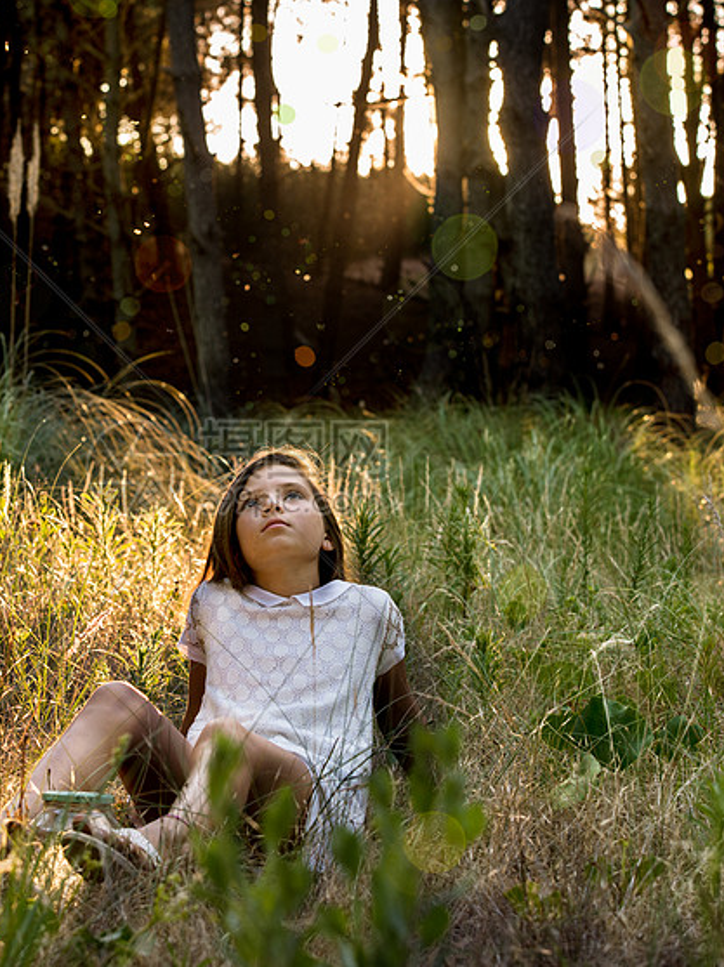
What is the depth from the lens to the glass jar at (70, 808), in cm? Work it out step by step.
Edge pixels: (40, 814), (113, 817)
True span parallel to the image plane ≈ 10.9 cm
Apparent span = √((113 − 40)² + (817 − 814)²) = 73 px
Focal length ≈ 1110 px
Depth = focal length × true span / apparent span = 1110 × 10.9 / 73 = 165.7 cm
